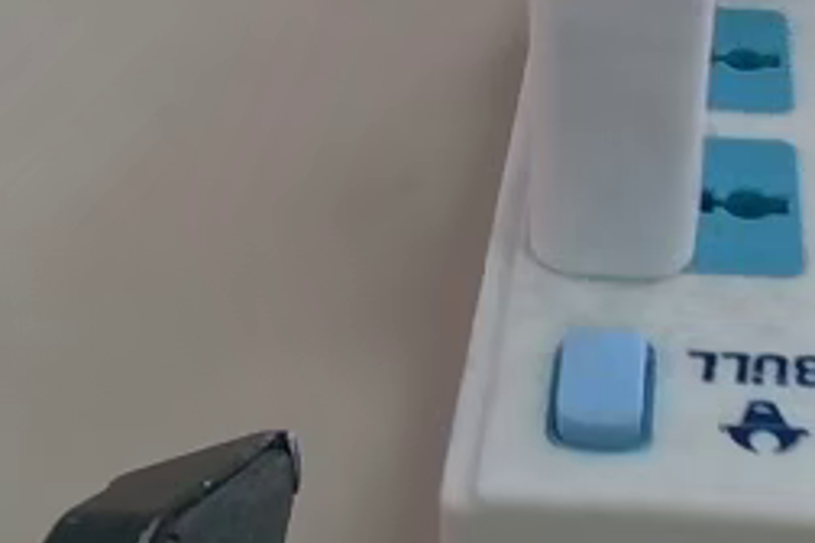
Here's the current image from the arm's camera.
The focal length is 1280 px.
The charger sits 0.155 m from the camera.
From where the picture was taken, the switch is about 0.159 m away.
The width across the switch works out to 0.012 m.
